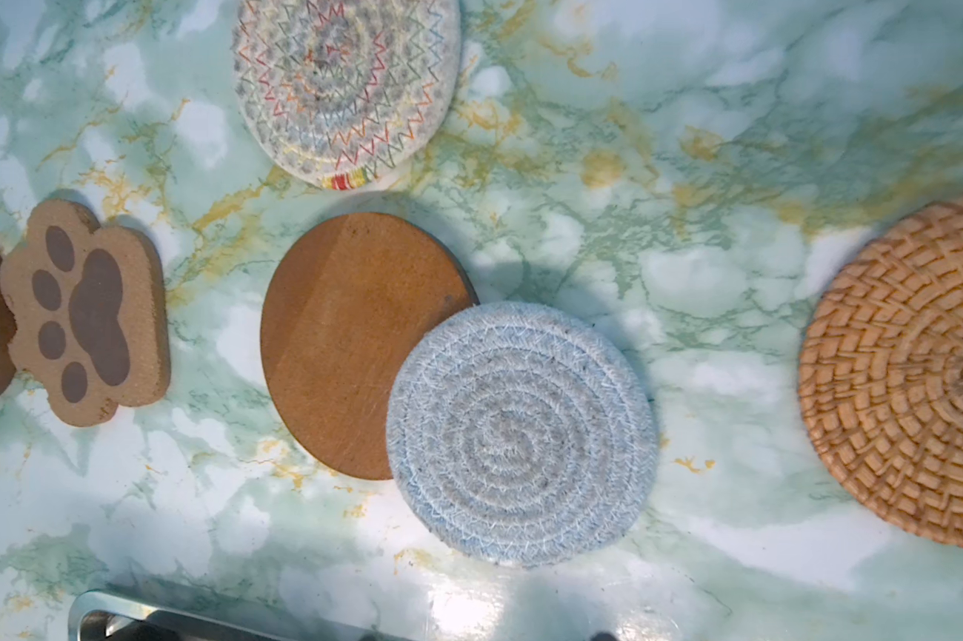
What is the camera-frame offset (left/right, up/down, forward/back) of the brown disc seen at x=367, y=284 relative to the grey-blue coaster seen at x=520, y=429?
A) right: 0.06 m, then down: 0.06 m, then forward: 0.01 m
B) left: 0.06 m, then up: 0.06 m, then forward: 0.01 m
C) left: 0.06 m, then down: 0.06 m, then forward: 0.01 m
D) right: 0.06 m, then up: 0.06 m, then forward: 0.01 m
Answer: B)
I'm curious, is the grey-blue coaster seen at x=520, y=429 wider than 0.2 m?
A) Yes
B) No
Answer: B)
